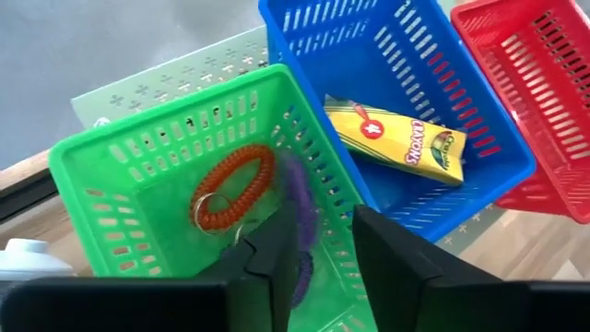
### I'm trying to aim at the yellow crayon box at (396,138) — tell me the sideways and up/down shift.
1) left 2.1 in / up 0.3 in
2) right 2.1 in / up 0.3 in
2) right 2.1 in / up 0.3 in

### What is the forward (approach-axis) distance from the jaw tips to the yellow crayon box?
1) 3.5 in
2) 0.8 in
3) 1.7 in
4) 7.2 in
1) 3.5 in

